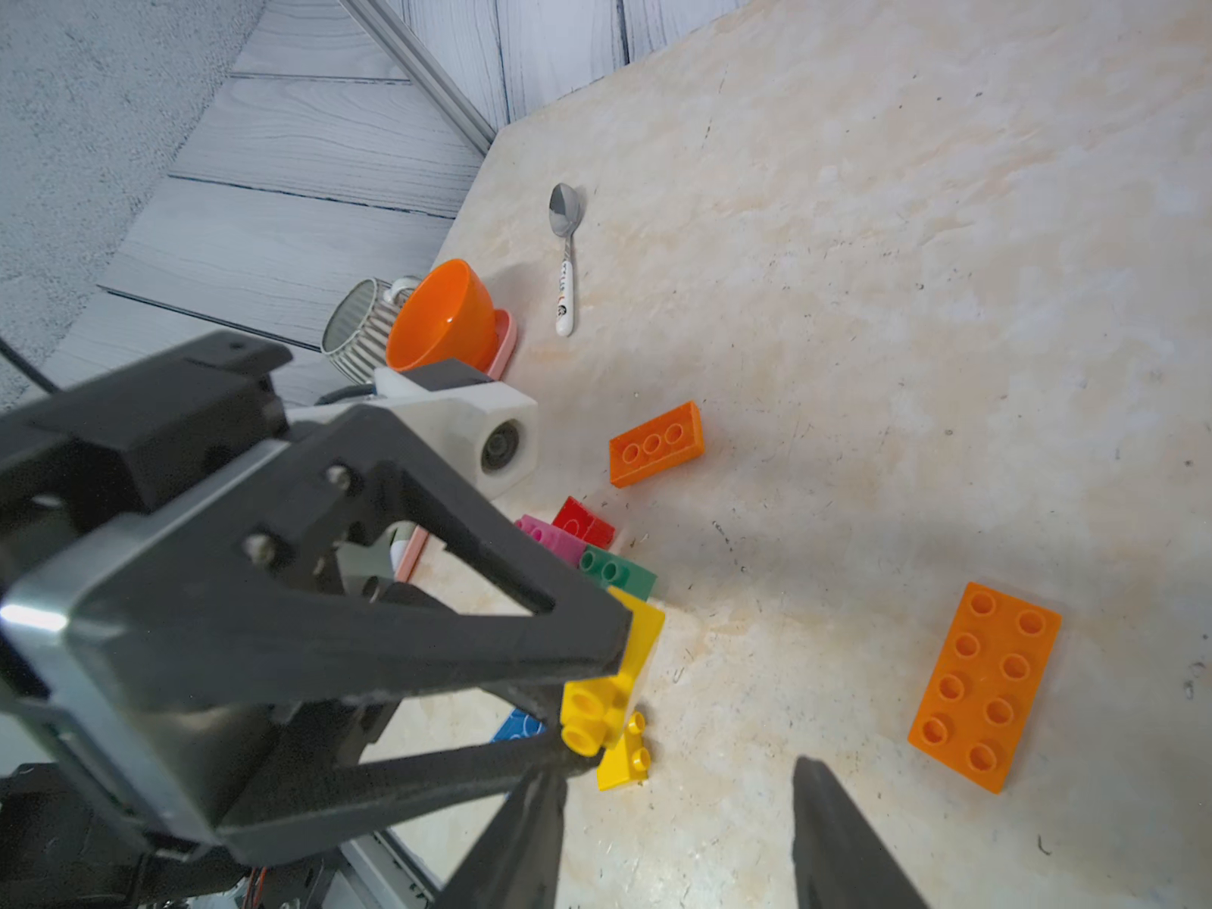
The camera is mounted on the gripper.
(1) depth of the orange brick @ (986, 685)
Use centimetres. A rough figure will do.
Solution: I'd estimate 18 centimetres.
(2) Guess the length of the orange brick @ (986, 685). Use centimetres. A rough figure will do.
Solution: I make the orange brick @ (986, 685) about 6 centimetres.
